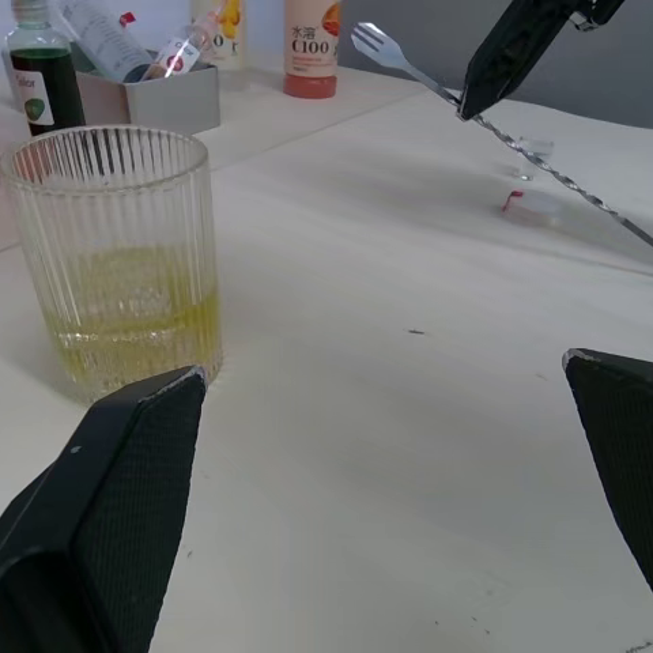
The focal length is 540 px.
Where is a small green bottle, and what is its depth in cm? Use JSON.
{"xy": [40, 51], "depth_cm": 34.6}
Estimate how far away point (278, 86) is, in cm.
65.7
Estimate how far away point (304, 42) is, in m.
0.58
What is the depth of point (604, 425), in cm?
8.8
